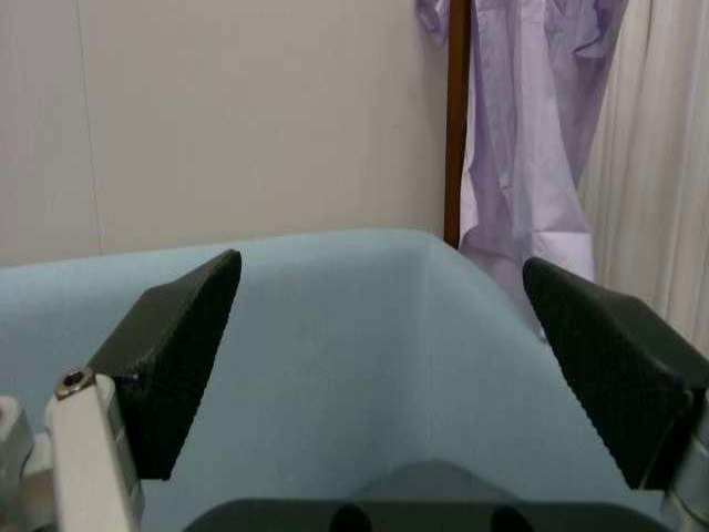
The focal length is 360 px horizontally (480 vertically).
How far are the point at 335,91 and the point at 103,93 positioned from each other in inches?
15.97

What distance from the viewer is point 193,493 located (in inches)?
21.41

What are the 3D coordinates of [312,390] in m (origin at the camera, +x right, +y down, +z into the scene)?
(-0.068, 0.164, 0.645)

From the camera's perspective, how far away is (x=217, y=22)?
59.7 centimetres

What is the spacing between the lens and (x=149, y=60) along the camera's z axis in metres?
0.543

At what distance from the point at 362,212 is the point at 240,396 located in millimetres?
401

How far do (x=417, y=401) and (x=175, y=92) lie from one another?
0.625 m

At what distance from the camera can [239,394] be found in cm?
57.4

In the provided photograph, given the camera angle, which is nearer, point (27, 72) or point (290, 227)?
point (27, 72)

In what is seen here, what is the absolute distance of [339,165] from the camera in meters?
0.770

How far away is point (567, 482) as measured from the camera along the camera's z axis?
535mm

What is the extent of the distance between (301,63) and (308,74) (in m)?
0.020

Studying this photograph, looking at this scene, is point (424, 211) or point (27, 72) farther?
point (424, 211)

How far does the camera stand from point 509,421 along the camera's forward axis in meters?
0.604

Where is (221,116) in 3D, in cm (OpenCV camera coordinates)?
(-22.6, -19.8, 62.4)

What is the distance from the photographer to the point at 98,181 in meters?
0.528

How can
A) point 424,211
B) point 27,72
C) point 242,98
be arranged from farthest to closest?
point 424,211 > point 242,98 > point 27,72

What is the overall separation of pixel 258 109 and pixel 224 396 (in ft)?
1.260

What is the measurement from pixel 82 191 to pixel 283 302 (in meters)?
0.317

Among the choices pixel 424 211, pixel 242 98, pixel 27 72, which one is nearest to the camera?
pixel 27 72

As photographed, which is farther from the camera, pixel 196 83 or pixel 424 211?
pixel 424 211

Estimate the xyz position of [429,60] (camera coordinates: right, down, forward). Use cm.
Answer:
(19.3, -38.3, 87.9)

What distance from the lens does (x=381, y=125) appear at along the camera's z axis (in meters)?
0.820
